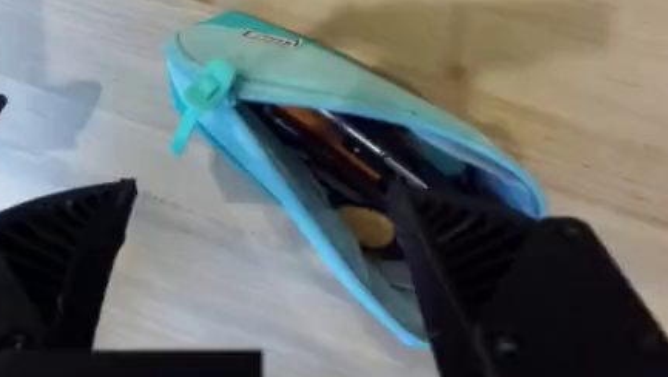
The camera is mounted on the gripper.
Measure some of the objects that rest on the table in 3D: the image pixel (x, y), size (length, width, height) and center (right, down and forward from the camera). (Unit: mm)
1. light blue pencil case: [219, 64], [199, 101, 104], [-2, -30, 319] mm

